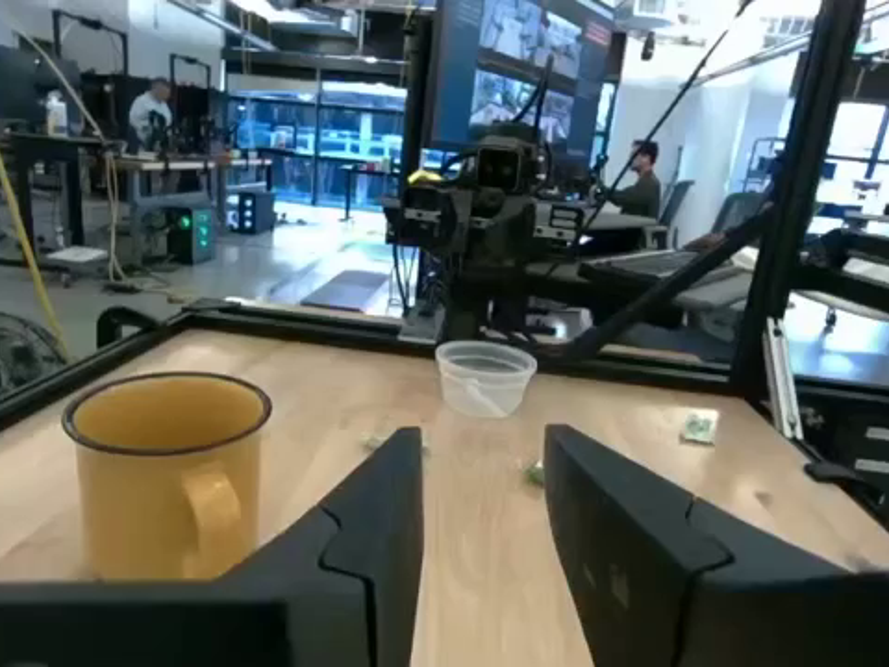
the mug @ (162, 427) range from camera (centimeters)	40
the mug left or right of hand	left
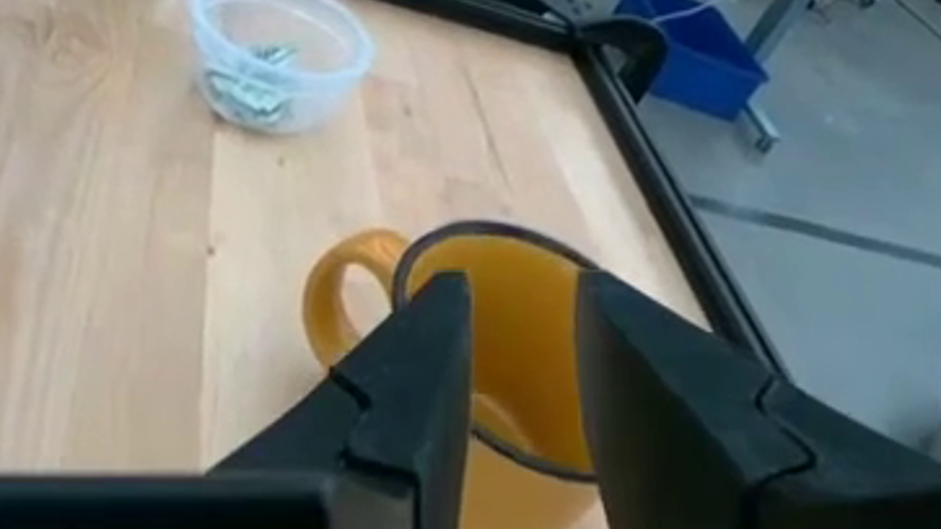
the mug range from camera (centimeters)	25
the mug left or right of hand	right
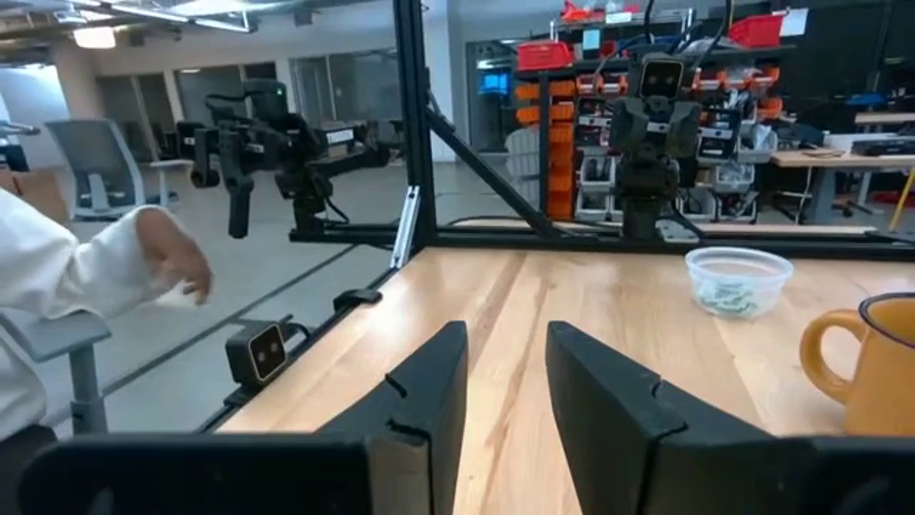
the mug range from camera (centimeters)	29
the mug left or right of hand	right
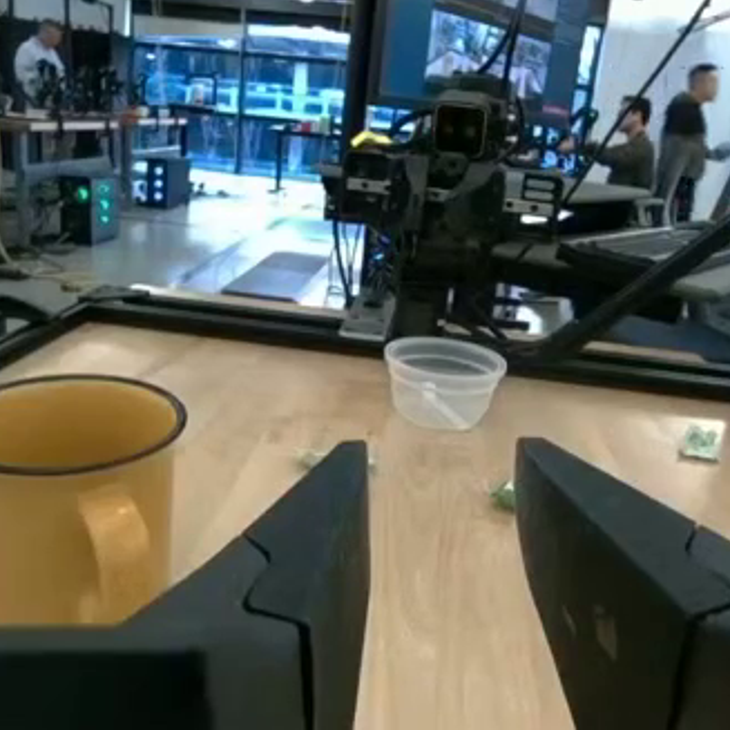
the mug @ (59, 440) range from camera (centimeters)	40
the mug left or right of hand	left
